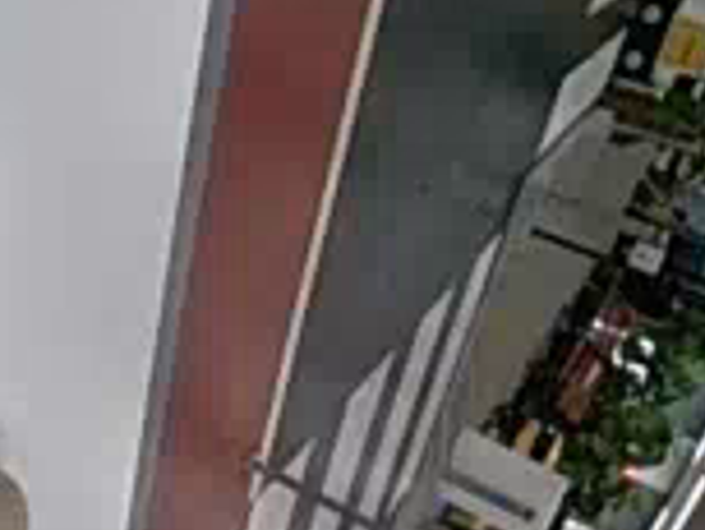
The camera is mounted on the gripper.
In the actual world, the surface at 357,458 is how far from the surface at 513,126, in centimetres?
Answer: approx. 208 cm
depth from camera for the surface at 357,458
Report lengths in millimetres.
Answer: approx. 5580 mm
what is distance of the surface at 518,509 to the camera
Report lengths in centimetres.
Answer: approx. 788 cm
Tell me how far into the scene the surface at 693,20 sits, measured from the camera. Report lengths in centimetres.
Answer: approx. 846 cm
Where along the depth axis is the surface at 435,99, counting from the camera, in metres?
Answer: approx. 4.15 m
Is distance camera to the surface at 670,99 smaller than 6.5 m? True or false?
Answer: false
